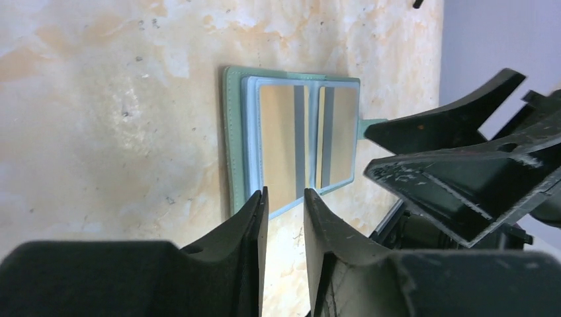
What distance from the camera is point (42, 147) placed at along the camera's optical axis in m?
0.11

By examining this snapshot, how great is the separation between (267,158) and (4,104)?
0.13 metres

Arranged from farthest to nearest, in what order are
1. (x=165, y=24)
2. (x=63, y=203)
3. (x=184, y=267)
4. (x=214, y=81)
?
(x=214, y=81)
(x=165, y=24)
(x=63, y=203)
(x=184, y=267)

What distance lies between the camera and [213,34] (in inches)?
6.23

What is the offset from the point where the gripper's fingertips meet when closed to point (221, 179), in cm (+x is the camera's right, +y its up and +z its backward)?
(-3.9, 0.7, -2.7)

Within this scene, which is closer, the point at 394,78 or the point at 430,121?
the point at 430,121

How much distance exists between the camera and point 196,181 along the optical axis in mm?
163

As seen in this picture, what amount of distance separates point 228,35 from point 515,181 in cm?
19.0

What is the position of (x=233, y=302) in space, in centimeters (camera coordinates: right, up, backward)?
(-1.1, -3.1, -6.1)

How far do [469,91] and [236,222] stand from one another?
64.3cm

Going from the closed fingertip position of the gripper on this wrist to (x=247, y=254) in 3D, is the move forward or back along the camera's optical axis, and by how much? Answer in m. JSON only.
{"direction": "back", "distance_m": 0.070}

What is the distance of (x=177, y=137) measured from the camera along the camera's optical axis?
0.15 meters

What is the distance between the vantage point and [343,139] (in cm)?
26.3

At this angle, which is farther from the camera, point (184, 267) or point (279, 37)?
point (279, 37)

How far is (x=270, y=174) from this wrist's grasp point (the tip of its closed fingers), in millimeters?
46

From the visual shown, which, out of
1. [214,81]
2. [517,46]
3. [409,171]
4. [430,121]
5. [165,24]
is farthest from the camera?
[517,46]

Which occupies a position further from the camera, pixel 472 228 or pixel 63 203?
pixel 472 228

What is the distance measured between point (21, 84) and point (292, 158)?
0.493ft

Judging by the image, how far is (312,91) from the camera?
21.6cm

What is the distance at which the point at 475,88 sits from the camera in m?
0.57

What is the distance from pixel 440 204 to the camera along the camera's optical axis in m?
0.19

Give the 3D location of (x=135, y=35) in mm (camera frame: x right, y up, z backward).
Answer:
(-67, 55, -128)

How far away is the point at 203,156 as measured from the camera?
0.538 feet

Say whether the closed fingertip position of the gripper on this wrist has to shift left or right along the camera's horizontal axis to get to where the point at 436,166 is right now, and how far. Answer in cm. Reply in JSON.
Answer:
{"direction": "right", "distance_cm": 9.5}

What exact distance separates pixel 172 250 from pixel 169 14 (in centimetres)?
13.7

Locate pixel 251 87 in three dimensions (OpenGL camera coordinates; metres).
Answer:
(-0.020, 0.042, -0.169)

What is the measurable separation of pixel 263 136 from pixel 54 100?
10.6cm
